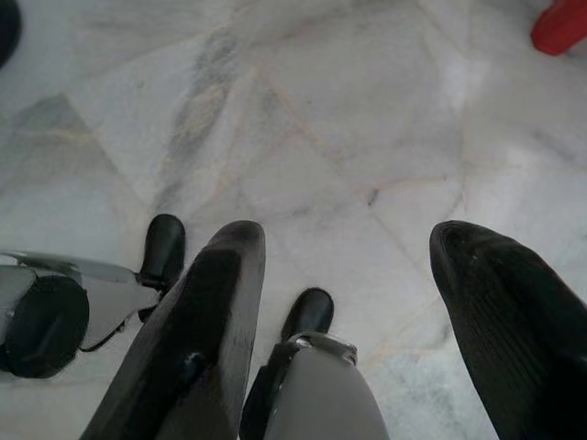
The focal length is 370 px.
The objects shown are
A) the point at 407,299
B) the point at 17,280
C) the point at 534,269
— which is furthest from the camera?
the point at 407,299

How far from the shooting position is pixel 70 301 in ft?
1.035

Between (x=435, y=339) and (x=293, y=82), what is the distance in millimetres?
510

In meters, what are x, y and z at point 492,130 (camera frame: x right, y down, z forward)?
(0.359, -0.147, 0.654)

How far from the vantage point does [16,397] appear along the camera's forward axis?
68.8cm

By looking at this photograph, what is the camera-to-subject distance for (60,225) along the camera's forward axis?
0.694 meters

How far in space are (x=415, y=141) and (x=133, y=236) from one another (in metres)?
0.532

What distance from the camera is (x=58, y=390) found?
680 millimetres

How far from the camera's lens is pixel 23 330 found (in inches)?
10.82

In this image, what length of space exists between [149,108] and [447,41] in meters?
0.553

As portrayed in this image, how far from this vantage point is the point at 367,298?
64.1cm

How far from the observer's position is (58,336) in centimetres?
29.8

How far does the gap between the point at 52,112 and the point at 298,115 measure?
0.467m

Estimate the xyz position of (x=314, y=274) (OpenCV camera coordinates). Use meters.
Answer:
(0.043, 0.105, 0.651)

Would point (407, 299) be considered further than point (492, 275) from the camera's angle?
Yes

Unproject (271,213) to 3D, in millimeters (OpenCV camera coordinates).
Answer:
(-33, -2, 664)

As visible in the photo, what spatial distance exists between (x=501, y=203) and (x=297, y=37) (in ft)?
1.524

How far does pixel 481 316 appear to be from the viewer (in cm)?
7.4

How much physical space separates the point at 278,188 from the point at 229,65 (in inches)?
9.63

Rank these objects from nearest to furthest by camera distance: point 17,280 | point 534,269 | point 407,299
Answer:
point 534,269
point 17,280
point 407,299

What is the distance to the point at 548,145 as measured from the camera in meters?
0.656

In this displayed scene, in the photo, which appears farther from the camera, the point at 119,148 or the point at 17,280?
the point at 119,148

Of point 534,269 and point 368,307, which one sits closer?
point 534,269
